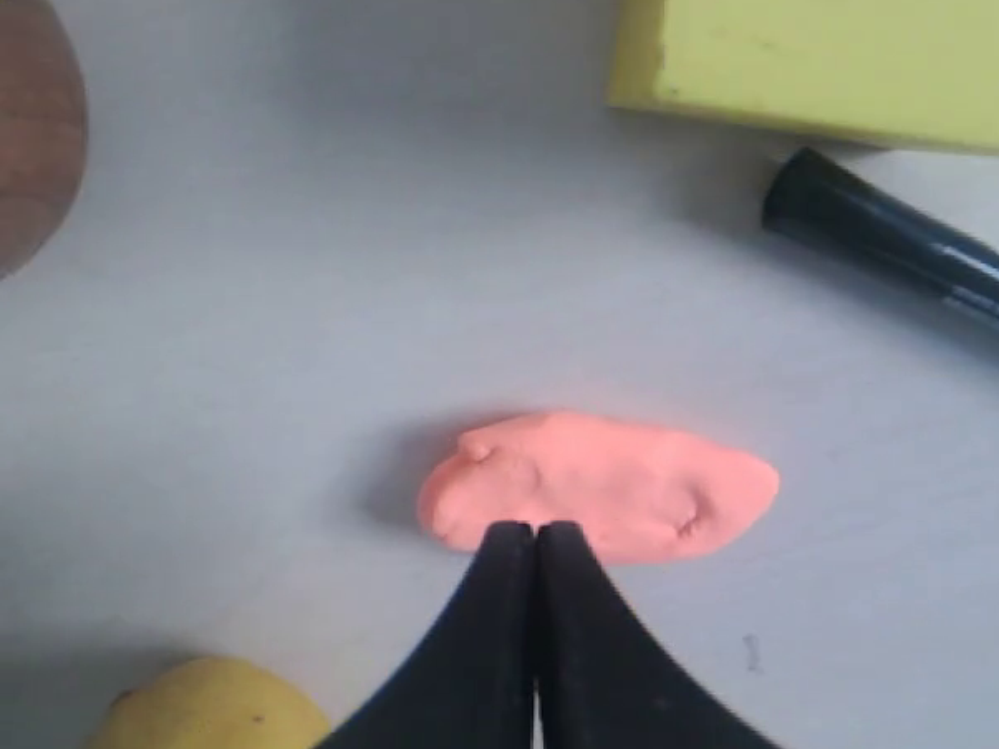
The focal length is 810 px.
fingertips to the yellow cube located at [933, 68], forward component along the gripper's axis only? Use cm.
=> 1.0 cm
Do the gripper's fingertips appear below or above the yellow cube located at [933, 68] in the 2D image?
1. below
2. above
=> 1
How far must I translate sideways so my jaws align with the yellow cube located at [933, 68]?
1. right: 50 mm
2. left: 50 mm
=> 1
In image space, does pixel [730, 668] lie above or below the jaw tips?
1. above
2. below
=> 2
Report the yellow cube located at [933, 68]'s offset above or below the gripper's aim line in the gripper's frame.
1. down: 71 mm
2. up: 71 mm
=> 2
